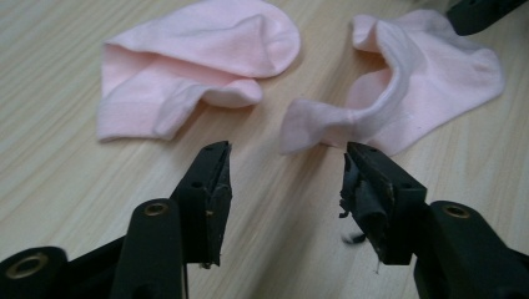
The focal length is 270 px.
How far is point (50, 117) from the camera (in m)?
0.152
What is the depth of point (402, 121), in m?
0.147
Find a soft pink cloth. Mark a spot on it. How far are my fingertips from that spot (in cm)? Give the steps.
Where the fingertips would meet: at (287, 167), depth ≈ 11.4 cm
Soft pink cloth: at (191, 56), depth ≈ 14.2 cm
Ahead = object depth - fingertip depth = 14.2 - 11.4 = 2.8 cm
Right of the fingertips ≈ -4.8 cm
Down from the fingertips ≈ -5.7 cm
Distance = √(ahead² + right² + down²) = √(2.8² + (-4.8)² + (-5.7)²) = 8.0 cm
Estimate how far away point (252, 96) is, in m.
0.142
